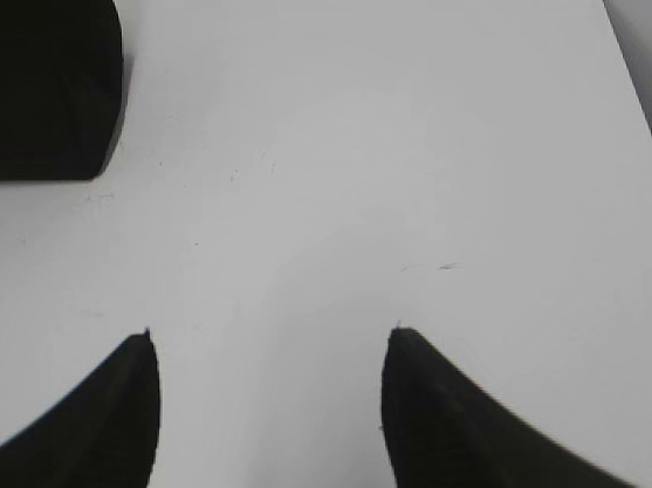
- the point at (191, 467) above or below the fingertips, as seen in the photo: below
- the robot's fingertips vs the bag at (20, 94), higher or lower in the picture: lower
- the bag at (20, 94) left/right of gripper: left
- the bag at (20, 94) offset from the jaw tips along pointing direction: 28.5 centimetres
